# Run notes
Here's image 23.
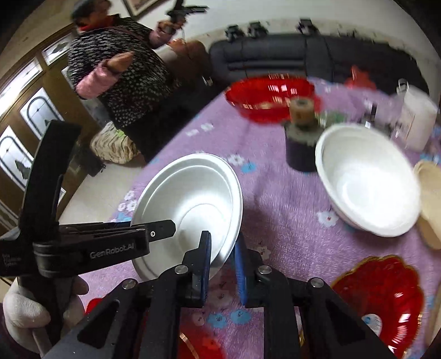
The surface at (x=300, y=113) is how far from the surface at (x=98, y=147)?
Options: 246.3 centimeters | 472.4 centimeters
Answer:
246.3 centimeters
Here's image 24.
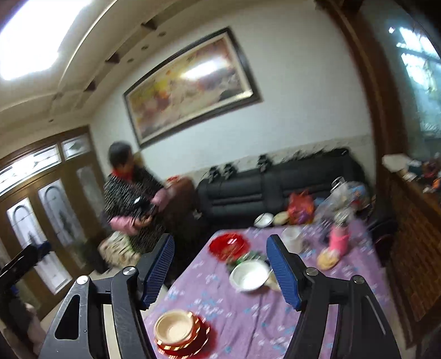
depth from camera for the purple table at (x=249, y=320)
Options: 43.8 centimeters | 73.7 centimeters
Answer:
43.8 centimeters
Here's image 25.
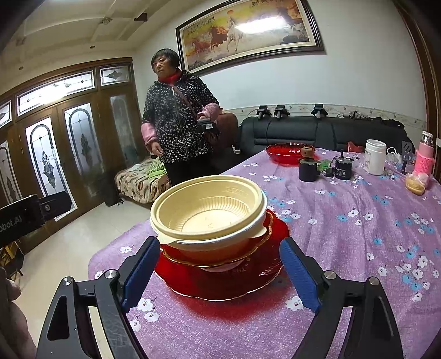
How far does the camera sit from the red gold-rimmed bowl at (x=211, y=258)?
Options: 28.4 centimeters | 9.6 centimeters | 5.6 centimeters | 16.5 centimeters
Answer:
16.5 centimeters
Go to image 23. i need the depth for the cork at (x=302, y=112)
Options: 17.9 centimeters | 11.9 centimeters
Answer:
17.9 centimeters
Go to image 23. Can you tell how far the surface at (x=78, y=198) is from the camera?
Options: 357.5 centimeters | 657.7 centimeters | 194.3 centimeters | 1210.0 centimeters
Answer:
194.3 centimeters
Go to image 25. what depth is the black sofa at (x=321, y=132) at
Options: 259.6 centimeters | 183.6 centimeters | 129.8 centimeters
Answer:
129.8 centimeters
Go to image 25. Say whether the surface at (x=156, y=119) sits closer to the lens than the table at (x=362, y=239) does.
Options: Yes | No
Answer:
No
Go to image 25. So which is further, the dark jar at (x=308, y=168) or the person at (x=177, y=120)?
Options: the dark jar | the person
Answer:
the person
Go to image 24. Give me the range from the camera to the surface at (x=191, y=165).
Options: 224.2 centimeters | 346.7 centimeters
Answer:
224.2 centimeters
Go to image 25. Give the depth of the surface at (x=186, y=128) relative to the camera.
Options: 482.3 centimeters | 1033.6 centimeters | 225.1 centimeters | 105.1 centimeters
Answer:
105.1 centimeters
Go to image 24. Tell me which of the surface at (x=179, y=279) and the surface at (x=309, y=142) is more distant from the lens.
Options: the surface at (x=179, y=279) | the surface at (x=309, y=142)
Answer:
the surface at (x=309, y=142)
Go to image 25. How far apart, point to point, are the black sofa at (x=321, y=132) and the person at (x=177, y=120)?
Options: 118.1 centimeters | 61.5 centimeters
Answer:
118.1 centimeters
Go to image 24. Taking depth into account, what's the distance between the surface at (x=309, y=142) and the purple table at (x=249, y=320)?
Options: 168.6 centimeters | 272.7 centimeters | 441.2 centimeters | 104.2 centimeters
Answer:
168.6 centimeters
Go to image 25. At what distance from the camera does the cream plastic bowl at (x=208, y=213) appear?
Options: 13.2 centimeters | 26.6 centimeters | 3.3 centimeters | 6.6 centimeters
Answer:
26.6 centimeters
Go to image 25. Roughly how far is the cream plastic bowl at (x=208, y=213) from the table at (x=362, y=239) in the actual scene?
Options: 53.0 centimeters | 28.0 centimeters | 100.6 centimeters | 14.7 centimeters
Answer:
28.0 centimeters
